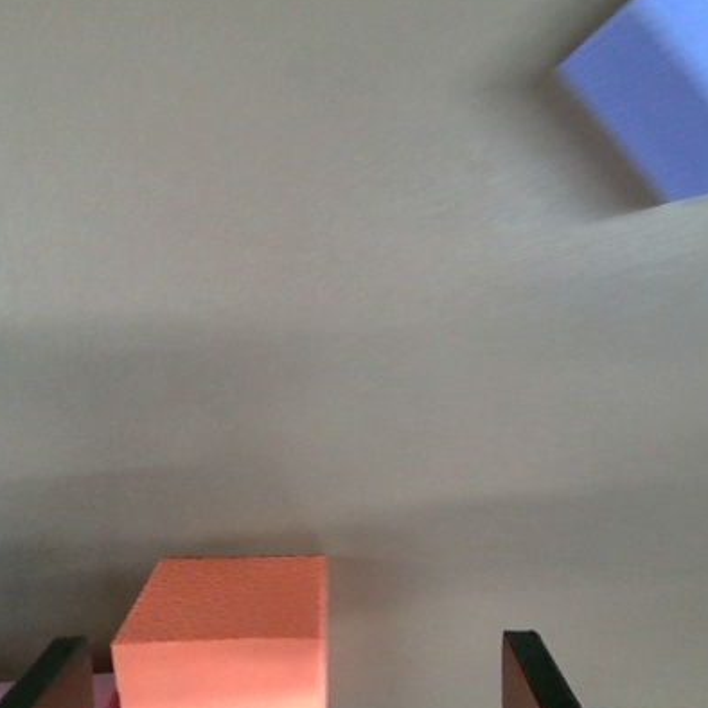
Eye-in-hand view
### Tell me how to nudge the arm so it's aiming right at the orange foam cube seen at 227,696.
A. left: 2.2 centimetres; up: 3.0 centimetres B. right: 2.2 centimetres; down: 3.0 centimetres C. left: 2.2 centimetres; down: 3.0 centimetres D. right: 2.2 centimetres; up: 3.0 centimetres
C. left: 2.2 centimetres; down: 3.0 centimetres

### What is the forward (approach-axis) distance from the jaw tips to the orange foam cube seen at 227,696?
A. 6.3 centimetres B. 3.0 centimetres C. 0.7 centimetres D. 1.4 centimetres
B. 3.0 centimetres

